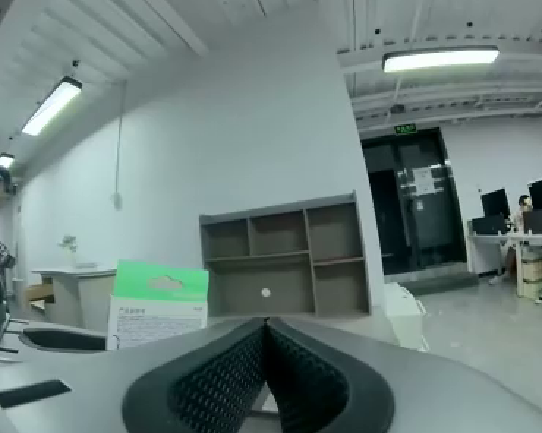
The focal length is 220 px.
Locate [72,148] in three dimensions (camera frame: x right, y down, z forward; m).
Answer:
(-2.339, -0.789, 2.035)

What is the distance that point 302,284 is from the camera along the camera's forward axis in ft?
3.76

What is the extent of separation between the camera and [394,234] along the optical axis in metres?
3.32

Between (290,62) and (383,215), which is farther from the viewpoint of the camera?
(383,215)

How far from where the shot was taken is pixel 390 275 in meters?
3.17

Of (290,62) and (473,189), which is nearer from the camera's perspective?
(290,62)

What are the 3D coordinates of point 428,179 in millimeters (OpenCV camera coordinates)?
(2595, -604, 3183)

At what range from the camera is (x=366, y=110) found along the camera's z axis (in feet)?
9.22

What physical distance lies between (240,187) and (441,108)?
3633 millimetres

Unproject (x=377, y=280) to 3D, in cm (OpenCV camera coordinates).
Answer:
(53.2, 32.2, 103.4)

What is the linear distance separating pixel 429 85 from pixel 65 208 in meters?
4.56

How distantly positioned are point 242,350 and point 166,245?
153.3cm

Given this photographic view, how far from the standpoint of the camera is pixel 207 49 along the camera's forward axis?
4.807 feet

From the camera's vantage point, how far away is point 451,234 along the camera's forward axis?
302.5 cm

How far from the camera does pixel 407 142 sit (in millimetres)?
3309

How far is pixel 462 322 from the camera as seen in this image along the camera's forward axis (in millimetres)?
1732

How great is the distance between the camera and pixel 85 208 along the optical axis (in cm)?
181.6

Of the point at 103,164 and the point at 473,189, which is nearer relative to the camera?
the point at 103,164

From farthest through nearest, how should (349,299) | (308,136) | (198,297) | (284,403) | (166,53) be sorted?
(166,53) → (308,136) → (349,299) → (198,297) → (284,403)

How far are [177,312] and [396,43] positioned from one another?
105.13 inches

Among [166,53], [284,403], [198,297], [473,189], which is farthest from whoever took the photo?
[473,189]

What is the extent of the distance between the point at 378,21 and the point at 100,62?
8.319ft

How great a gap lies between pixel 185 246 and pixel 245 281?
0.47m
